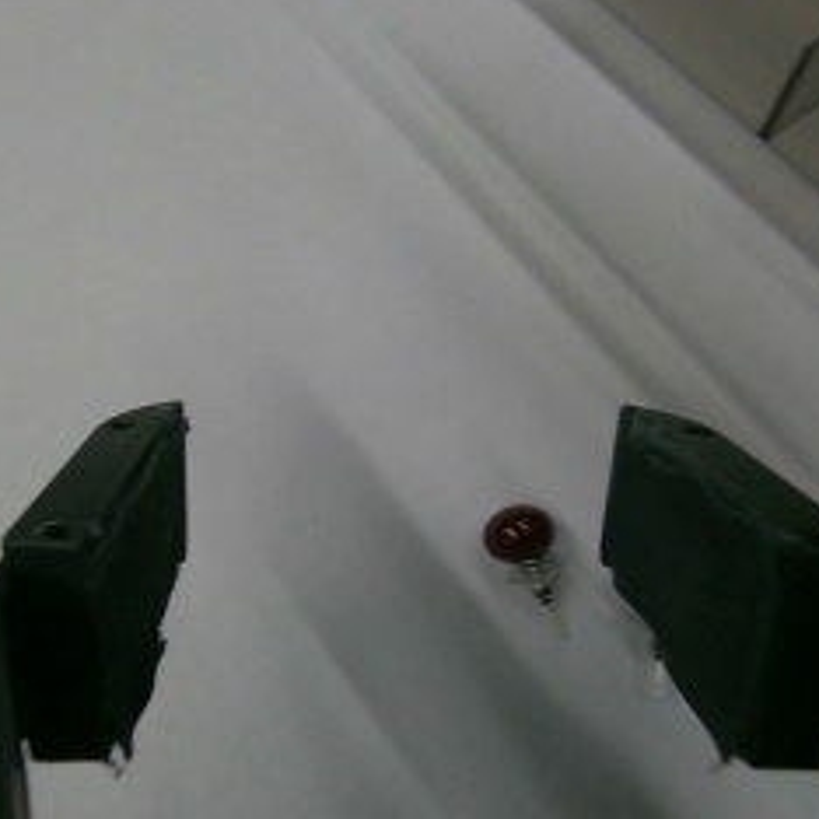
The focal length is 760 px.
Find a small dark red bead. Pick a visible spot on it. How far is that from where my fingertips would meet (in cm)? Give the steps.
Where the fingertips would meet: pixel (381, 443), depth ≈ 11.2 cm
Small dark red bead: pixel (519, 530), depth ≈ 12.3 cm
Forward = object depth − fingertip depth = 12.3 − 11.2 = 1.1 cm
Right of the fingertips ≈ 2.3 cm
Down from the fingertips ≈ 1.5 cm
Total distance = √(forward² + right² + down²) = √(1.1² + 2.3² + 1.5²) = 3.0 cm
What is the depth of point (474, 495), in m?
0.13
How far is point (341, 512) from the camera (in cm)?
13.2
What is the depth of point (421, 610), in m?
0.12
